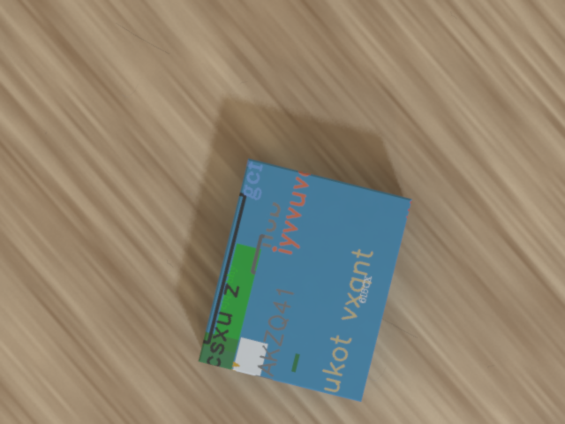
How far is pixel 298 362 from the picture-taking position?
16.14 inches

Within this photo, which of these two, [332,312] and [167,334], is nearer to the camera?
[332,312]

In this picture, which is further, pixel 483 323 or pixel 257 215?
pixel 483 323

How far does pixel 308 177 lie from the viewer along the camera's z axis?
1.342 feet

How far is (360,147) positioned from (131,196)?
0.337 feet

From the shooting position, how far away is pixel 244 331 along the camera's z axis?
410 mm

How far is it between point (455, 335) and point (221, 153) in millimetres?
130

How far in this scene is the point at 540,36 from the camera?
43.5 cm

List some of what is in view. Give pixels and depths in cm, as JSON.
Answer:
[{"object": "box", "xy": [305, 280], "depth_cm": 41.0}]

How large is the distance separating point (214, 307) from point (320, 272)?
0.046 metres

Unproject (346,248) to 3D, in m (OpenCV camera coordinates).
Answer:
(0.026, 0.015, 0.409)

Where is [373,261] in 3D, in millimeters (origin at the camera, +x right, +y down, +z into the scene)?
(38, 20, 410)

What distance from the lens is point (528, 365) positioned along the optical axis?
436 mm

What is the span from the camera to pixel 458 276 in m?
0.436

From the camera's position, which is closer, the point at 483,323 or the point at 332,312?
the point at 332,312

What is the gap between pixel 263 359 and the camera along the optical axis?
41.0cm

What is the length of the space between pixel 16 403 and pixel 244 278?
11.9 cm

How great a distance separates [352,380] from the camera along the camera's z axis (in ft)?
1.346
